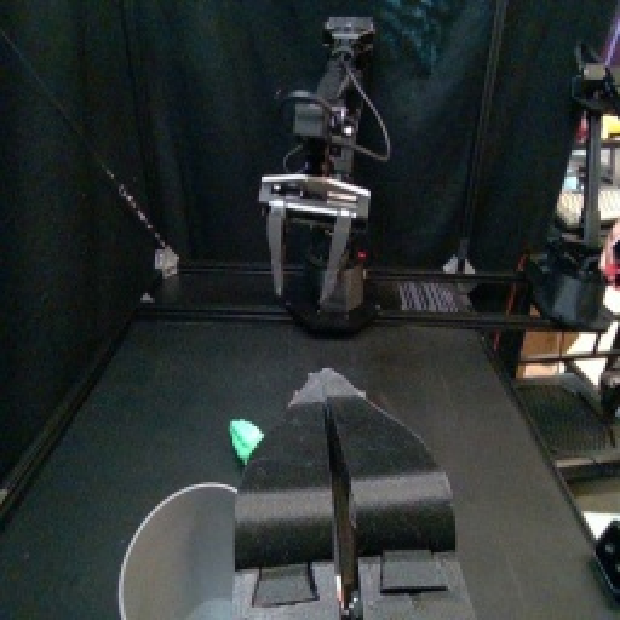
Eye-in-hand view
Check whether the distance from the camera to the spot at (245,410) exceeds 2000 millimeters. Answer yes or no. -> No.
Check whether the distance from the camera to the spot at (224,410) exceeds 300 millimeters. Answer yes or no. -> Yes.
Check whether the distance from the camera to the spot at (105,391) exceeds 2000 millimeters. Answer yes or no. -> No.
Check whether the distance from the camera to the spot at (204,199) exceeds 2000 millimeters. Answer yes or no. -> No.
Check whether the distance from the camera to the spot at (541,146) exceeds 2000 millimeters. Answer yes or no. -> No.
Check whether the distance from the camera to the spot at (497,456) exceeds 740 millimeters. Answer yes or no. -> No.
